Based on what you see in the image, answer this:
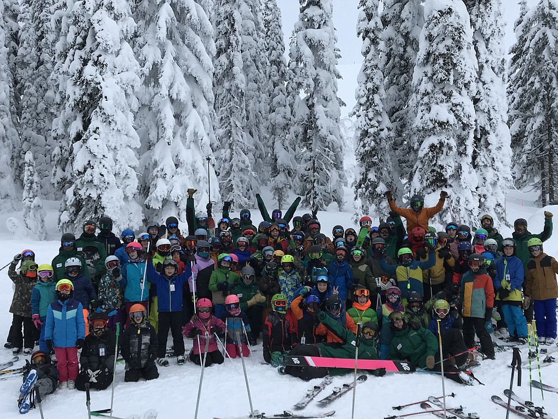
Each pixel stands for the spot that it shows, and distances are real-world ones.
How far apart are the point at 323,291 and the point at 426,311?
184 cm

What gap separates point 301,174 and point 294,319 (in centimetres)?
1842

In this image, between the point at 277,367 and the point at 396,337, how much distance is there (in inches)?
79.8

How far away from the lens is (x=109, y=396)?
654 centimetres

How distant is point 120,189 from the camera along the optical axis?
1496cm

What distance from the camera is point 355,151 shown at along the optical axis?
60.2ft

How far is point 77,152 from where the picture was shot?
1509 cm

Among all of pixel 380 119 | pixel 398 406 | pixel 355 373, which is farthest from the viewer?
pixel 380 119

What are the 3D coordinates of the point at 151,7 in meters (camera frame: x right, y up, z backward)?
(-4.26, 6.74, -15.45)

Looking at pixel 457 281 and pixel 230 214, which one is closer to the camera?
pixel 457 281

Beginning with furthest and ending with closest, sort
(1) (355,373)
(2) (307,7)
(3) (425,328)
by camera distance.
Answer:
(2) (307,7) → (3) (425,328) → (1) (355,373)

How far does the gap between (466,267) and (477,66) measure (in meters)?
8.48

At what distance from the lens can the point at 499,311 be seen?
9.07 m

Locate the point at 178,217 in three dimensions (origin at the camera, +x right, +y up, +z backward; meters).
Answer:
(-3.30, -0.25, -15.13)

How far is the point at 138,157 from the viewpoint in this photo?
16063 millimetres

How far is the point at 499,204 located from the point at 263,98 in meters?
18.6

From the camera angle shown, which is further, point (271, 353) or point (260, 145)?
point (260, 145)

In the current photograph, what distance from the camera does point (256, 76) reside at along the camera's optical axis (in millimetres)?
29937

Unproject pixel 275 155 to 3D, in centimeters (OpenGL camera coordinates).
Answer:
(-22, 339, -2922)

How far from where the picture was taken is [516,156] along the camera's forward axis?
30.2m

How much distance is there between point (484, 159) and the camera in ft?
52.8

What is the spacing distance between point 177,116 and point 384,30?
8.71 m

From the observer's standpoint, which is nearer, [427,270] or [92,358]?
[92,358]
